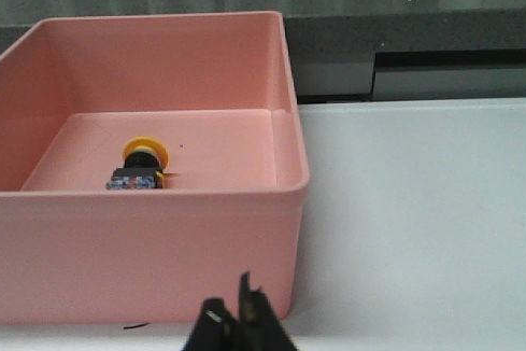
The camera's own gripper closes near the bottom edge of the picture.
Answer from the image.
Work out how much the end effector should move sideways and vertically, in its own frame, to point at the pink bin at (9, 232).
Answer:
120 mm left / 48 mm down.
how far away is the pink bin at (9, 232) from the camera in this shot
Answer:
282 mm.
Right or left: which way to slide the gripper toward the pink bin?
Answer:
Left.
